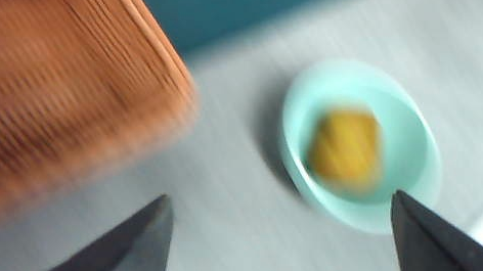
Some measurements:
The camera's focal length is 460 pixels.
The bowl at x=341, y=83 — how far ahead of the fingertips along the approach axis? Answer: ~26.8 cm
Does reaching the bowl at x=341, y=83 mean moving the hand left or right? Answer: right
